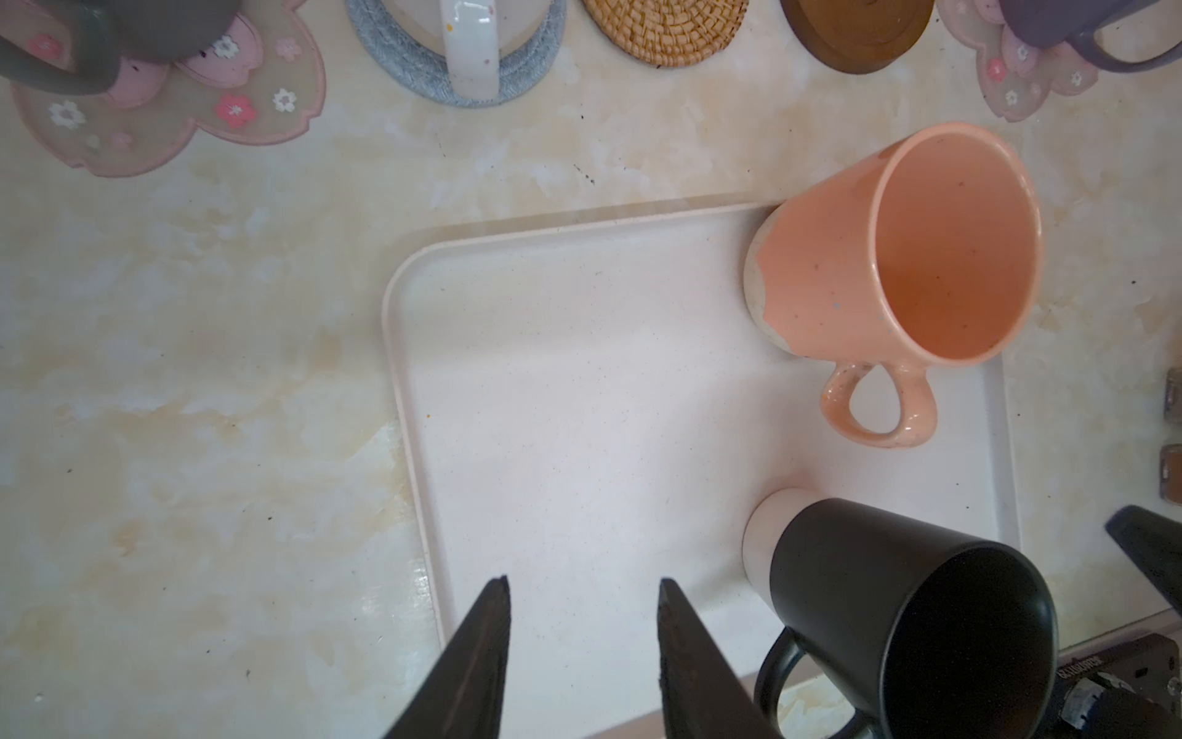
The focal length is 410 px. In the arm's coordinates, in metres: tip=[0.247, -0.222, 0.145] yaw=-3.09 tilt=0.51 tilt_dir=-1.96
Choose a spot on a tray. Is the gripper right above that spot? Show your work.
Tray: pixel (605, 411)
Going straight down, the gripper lands at: (529, 460)
Offset right in the image ~ 0.042 m
Offset up in the image ~ 0.023 m
Image right, in the arm's axes = (cos(yaw), sin(yaw)) = (cos(-3.09), sin(-3.09)) = (-0.999, -0.052)
Image up, in the arm's axes = (-sin(yaw), cos(yaw)) = (0.052, -0.999)
Move = offset right * image right + offset up * image up = 0.042 * (-0.999, -0.052) + 0.023 * (0.052, -0.999) = (-0.041, -0.025) m
Goal = tip + move = (0.247, -0.222) + (-0.041, -0.025) = (0.206, -0.247) m
Length of the move = sqrt((-0.041)**2 + (-0.025)**2) = 0.048 m
Lined up (within 0.02 m)? 0.048 >= 0.02, so no
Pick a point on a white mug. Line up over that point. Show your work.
White mug: pixel (470, 32)
Going straight down, the gripper lands at: (529, 460)
Offset right in the image ~ -0.026 m
Offset up in the image ~ 0.147 m
Image right, in the arm's axes = (cos(yaw), sin(yaw)) = (cos(-3.09), sin(-3.09)) = (-0.999, -0.052)
Image up, in the arm's axes = (-sin(yaw), cos(yaw)) = (0.052, -0.999)
Move = offset right * image right + offset up * image up = -0.026 * (-0.999, -0.052) + 0.147 * (0.052, -0.999) = (0.034, -0.146) m
Goal = tip + move = (0.247, -0.222) + (0.034, -0.146) = (0.281, -0.368) m
Length of the move = sqrt(0.034**2 + (-0.146)**2) = 0.150 m
Lined up to begin with (within 0.02 m)? 0.150 >= 0.02, so no
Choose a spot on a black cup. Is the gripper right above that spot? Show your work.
Black cup: pixel (950, 658)
Going straight down, the gripper lands at: (529, 460)
Offset right in the image ~ 0.186 m
Offset up in the image ~ -0.079 m
Image right, in the arm's axes = (cos(yaw), sin(yaw)) = (cos(-3.09), sin(-3.09)) = (-0.999, -0.052)
Image up, in the arm's axes = (-sin(yaw), cos(yaw)) = (0.052, -0.999)
Move = offset right * image right + offset up * image up = 0.186 * (-0.999, -0.052) + (-0.079) * (0.052, -0.999) = (-0.190, 0.069) m
Goal = tip + move = (0.247, -0.222) + (-0.190, 0.069) = (0.057, -0.153) m
Length of the move = sqrt((-0.190)**2 + 0.069**2) = 0.202 m
Lined up (within 0.02 m)? 0.202 >= 0.02, so no
